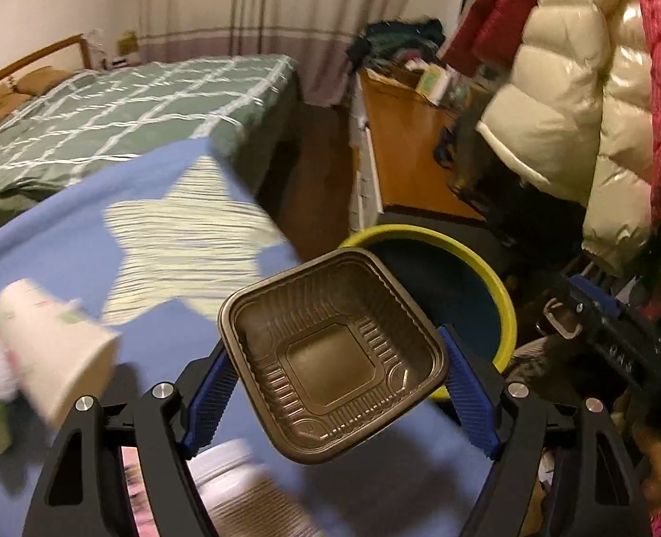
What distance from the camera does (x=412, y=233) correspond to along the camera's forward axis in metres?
0.384

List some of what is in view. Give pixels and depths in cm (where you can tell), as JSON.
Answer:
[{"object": "white bottle", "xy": [252, 507]}, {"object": "blue star-print cloth", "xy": [98, 247], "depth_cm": 22.9}, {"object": "paper cup", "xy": [55, 348]}, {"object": "yellow-rimmed trash bin", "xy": [483, 266], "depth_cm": 35.8}, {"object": "brown ribbed plastic tray", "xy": [334, 353], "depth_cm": 10.9}]

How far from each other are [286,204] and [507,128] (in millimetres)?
1349

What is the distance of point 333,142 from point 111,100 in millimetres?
1634

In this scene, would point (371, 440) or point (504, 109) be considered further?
point (504, 109)

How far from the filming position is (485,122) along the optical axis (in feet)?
1.531

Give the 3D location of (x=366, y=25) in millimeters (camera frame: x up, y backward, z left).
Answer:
(2195, -2000, -317)

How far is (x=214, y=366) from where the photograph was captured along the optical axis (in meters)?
0.087

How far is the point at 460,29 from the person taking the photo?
41.2cm

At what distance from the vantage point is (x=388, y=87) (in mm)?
1387

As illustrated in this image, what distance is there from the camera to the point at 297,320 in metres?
0.115

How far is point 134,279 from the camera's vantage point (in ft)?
0.715

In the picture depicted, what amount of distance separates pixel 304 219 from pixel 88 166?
109.9 centimetres

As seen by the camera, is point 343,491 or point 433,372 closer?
point 433,372

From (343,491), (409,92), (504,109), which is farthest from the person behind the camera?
(409,92)

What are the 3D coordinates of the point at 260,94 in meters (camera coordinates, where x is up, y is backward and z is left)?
(0.734, -1.078, 0.302)

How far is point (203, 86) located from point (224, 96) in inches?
10.50

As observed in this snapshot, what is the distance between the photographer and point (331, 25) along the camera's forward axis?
199.5 cm
